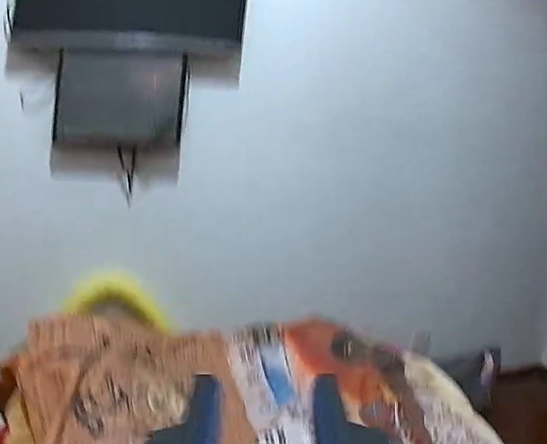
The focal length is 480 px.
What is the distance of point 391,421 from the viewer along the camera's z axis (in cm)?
72.5

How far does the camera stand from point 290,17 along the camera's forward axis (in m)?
1.540

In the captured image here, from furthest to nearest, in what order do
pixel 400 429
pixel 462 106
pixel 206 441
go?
pixel 462 106 → pixel 400 429 → pixel 206 441

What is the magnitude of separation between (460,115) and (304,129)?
0.672 metres

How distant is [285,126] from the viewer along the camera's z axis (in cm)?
159.6

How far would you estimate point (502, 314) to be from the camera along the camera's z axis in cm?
202.5

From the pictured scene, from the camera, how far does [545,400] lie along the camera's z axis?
76.43 inches

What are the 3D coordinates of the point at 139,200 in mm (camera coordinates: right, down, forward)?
(-427, -72, 1495)

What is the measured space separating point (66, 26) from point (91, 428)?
117.7 centimetres

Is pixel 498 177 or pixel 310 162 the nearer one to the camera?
pixel 310 162

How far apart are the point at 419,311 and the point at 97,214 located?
129.2 centimetres

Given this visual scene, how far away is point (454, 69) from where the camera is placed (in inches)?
68.74

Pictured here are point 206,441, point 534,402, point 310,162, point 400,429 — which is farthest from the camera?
point 534,402

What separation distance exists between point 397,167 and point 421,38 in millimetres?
518

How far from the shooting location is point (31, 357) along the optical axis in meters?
0.658

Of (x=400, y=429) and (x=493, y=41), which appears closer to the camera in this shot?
(x=400, y=429)

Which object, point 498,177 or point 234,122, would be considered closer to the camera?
point 234,122

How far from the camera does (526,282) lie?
2035 mm

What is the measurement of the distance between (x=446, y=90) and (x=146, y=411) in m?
1.603

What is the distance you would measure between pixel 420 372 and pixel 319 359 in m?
0.202

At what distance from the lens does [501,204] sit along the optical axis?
191.0cm

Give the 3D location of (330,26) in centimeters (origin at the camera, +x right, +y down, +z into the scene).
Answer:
(20.0, -69.2, 158.2)

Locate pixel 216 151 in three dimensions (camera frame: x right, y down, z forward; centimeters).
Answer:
(-18.5, -23.0, 154.3)
